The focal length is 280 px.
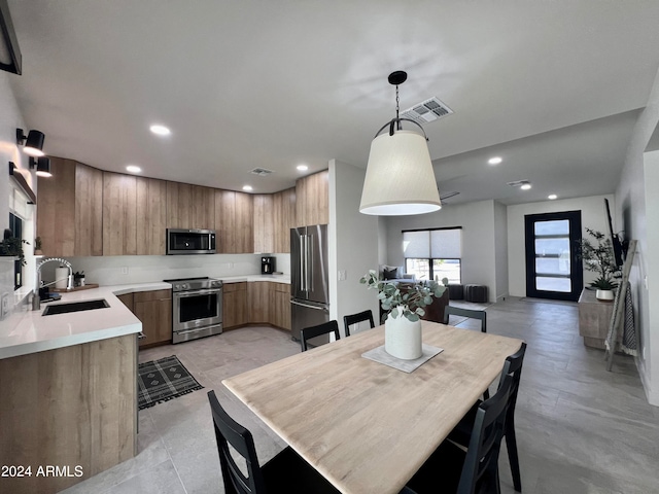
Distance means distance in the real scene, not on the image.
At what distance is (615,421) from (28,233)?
5.85 m

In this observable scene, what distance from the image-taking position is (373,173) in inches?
58.5

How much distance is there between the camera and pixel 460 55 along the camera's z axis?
164cm

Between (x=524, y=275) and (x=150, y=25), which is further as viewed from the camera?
(x=524, y=275)

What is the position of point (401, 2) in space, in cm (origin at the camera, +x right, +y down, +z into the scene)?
(34, -115, 131)

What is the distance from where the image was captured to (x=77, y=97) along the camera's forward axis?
2.07 m

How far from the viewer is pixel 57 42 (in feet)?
5.04

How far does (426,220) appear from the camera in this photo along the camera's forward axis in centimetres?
836

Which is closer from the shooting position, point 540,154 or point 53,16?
point 53,16

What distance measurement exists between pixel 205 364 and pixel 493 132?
414 cm

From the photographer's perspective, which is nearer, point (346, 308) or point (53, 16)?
point (53, 16)

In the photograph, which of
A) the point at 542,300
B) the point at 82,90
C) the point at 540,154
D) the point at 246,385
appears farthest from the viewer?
the point at 542,300

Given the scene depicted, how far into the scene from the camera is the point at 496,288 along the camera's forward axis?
7043 mm

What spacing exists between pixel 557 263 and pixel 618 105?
6269 millimetres

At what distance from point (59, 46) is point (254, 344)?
3.71 meters

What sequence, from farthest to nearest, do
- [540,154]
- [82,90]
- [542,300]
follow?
[542,300] > [540,154] > [82,90]

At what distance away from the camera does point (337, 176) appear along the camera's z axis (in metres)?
3.56

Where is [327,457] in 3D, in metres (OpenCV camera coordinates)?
(0.00, 0.66, 0.87)

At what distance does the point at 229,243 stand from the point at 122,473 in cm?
376

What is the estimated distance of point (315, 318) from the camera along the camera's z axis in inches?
154

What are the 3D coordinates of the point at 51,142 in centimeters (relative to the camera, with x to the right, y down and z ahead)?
(-291, -110, 291)

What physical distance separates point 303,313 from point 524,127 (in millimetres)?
3427

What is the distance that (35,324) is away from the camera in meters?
1.89
